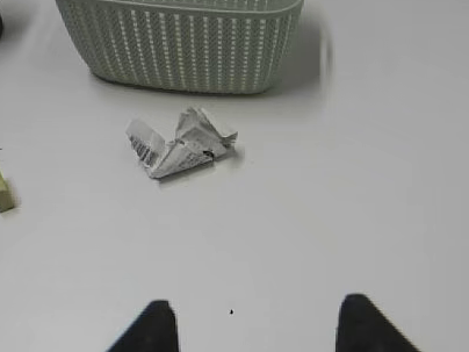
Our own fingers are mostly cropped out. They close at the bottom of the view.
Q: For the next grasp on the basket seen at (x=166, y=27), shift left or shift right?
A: left
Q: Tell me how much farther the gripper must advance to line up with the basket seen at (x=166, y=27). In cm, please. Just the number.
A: 36.4
